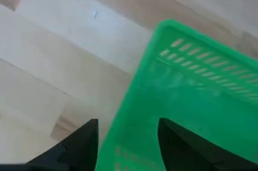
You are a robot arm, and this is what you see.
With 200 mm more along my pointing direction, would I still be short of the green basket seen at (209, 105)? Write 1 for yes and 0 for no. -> 0
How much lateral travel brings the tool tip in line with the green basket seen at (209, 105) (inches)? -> 3.4 in right, more or less.
